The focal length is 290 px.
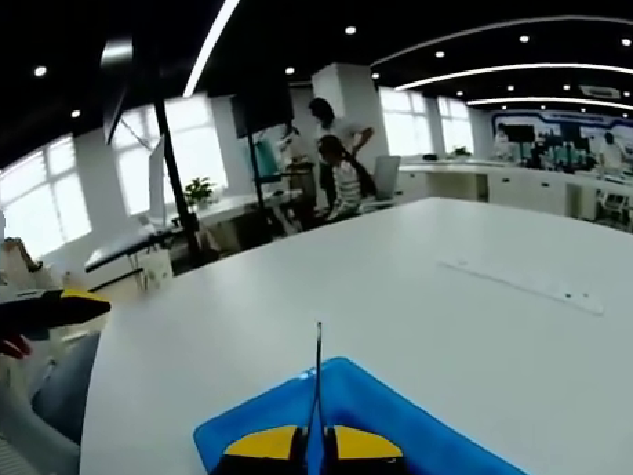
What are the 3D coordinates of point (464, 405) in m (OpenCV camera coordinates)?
(0.122, 0.130, 0.184)

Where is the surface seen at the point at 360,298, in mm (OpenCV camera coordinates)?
(62, 85, 395)

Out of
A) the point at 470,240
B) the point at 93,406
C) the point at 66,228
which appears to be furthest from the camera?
the point at 66,228

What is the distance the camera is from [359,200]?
2137 mm

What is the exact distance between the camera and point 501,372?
0.675 feet

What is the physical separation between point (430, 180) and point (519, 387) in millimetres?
3079

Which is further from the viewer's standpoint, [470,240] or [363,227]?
[363,227]

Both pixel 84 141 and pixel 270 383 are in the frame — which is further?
pixel 84 141

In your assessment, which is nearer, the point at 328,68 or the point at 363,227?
the point at 363,227

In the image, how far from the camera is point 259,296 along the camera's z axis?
45.8 centimetres

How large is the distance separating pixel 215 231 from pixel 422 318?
2750 millimetres

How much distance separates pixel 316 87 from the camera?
4.147 meters

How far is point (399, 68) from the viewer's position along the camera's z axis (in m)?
4.367

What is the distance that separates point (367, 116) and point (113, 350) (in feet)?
14.071

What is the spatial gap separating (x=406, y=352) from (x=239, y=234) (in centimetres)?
266.6

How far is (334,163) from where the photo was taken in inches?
81.57

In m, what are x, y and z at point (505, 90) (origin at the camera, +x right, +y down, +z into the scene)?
(3.943, -3.331, 4.660)

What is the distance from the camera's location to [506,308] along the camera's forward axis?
301 mm

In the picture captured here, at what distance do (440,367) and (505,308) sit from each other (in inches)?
5.70

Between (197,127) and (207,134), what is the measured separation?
7.58 inches

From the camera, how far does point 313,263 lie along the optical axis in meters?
0.570

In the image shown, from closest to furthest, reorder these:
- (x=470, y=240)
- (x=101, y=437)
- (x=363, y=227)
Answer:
(x=101, y=437), (x=470, y=240), (x=363, y=227)

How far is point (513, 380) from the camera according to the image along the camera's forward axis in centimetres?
19.2
